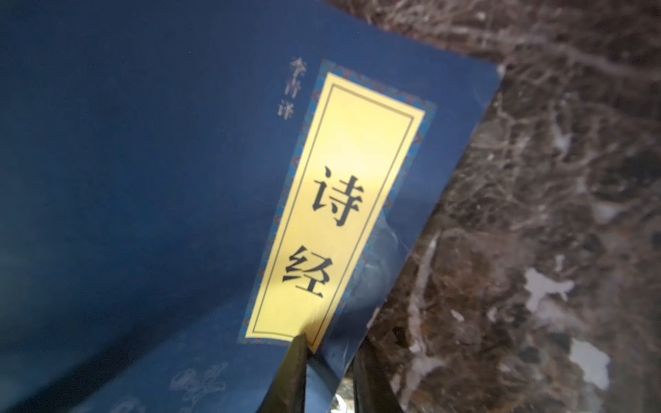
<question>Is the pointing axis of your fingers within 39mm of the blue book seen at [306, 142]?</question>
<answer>No.</answer>
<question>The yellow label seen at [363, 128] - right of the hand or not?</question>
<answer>Yes.</answer>
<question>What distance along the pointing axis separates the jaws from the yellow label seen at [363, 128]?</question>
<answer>12mm.</answer>
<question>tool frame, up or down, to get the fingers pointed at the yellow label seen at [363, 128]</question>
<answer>Up.</answer>
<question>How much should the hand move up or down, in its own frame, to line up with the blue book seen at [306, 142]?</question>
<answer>73mm up.</answer>
